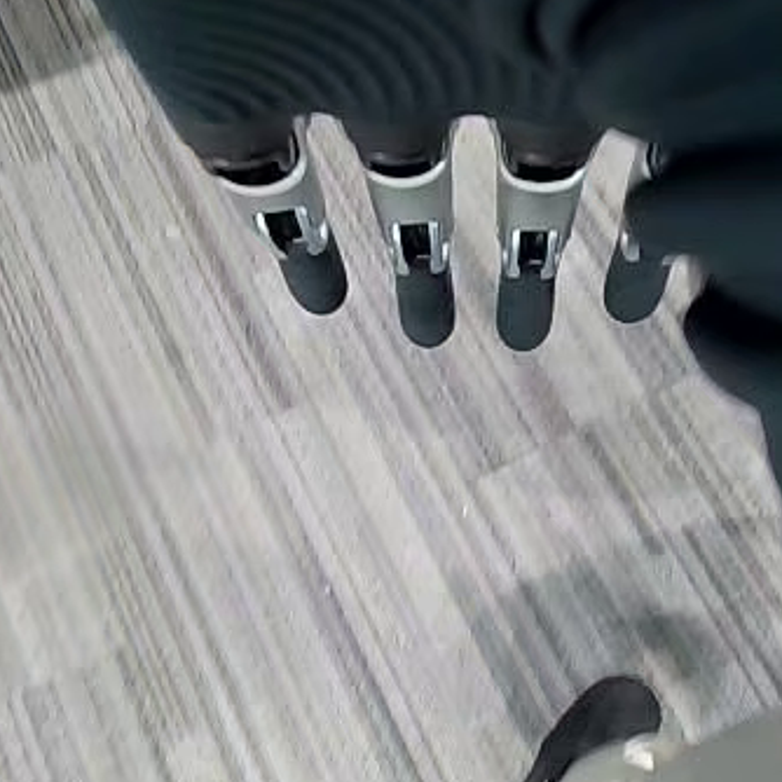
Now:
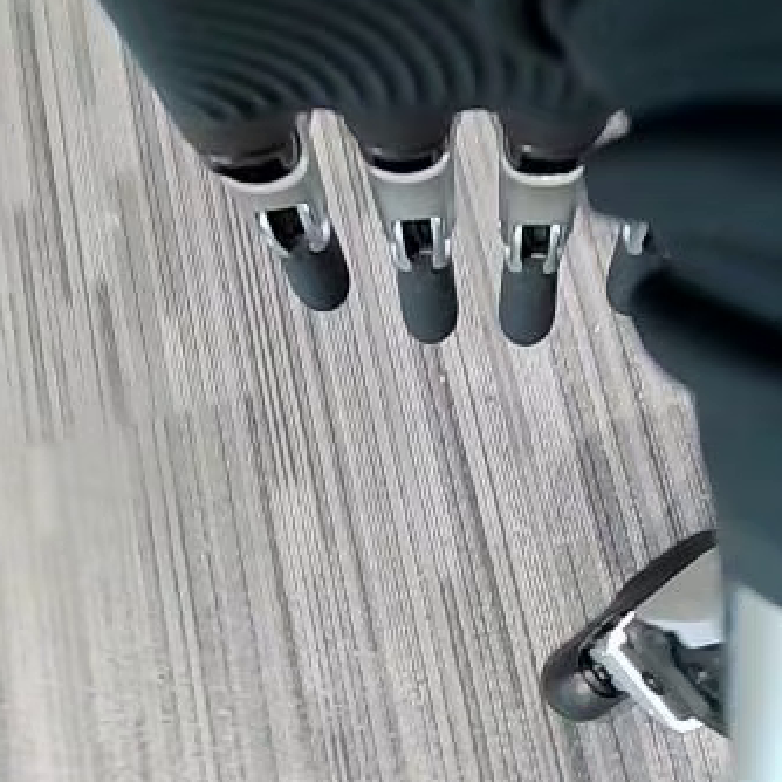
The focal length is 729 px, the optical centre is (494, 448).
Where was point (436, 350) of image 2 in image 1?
[317, 560]
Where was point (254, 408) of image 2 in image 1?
[130, 662]
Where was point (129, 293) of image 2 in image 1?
out of view
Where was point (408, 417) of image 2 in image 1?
[301, 634]
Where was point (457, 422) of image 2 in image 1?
[352, 628]
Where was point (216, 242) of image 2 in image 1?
[55, 492]
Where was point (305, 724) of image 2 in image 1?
out of view
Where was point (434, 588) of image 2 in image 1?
out of view
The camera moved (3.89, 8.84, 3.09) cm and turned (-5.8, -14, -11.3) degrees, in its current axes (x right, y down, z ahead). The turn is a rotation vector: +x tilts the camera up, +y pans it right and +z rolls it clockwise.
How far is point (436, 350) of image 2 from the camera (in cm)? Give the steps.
Same point in image 1: (317, 560)
Lens distortion: small
With the camera's turn undone = (317, 560) rotated by (5.8, 14, 11.3) degrees = (488, 465)
Parallax in y = 465 − 350 = 115 px
Pixels from centre = 465 − 448 = 17 px
Depth = (focal length × move down − pixels from centre × move ahead) / parallax = (729 × 8.84 − 17 × 3.09) / 115 = (6444.36 − 52.53) / 115 = 6391.83 / 115 = 55.6 cm
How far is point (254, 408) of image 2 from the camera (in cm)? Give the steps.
Same point in image 1: (130, 662)
Lens distortion: small
With the camera's turn undone = (130, 662) rotated by (5.8, 14, 11.3) degrees = (312, 519)
Parallax in y = 519 − 408 = 111 px
Pixels from centre = 519 − 448 = 71 px
Depth = (focal length × move down − pixels from centre × move ahead) / parallax = (729 × 8.84 − 71 × 3.09) / 111 = (6444.36 − 219.39) / 111 = 6224.97 / 111 = 56.1 cm
